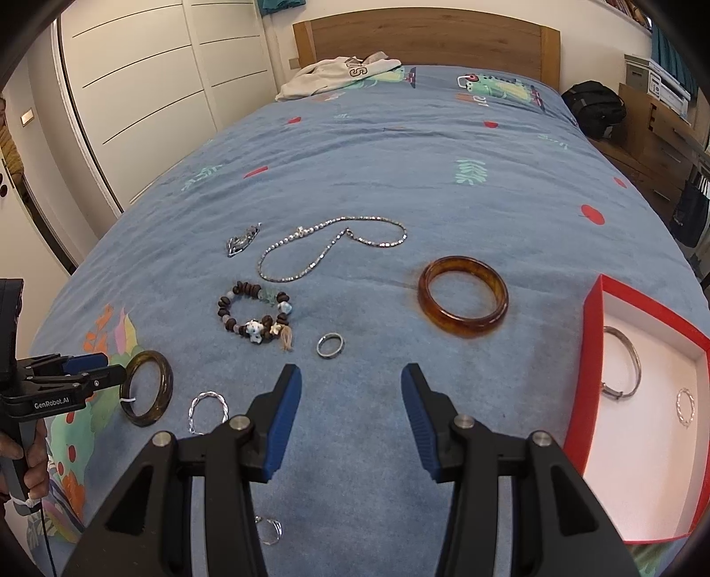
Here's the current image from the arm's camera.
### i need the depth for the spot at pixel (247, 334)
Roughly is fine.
Around 8 in.

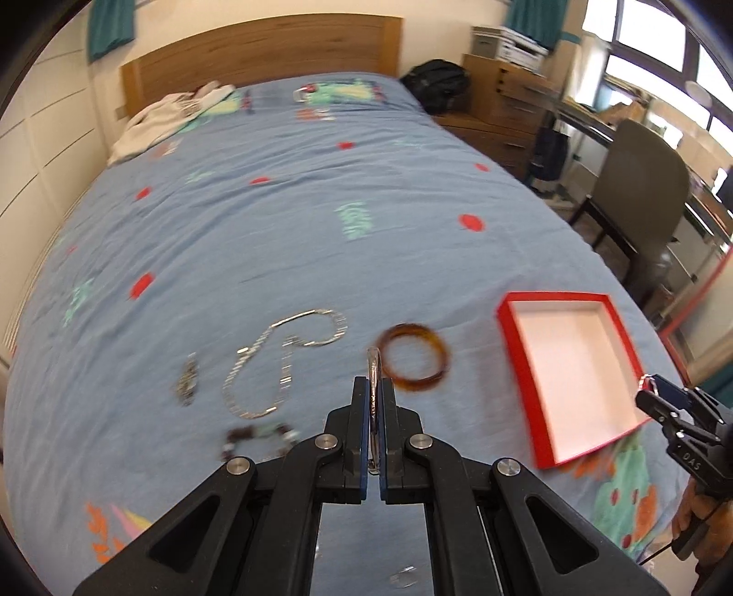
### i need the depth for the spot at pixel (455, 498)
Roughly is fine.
Around 2 in.

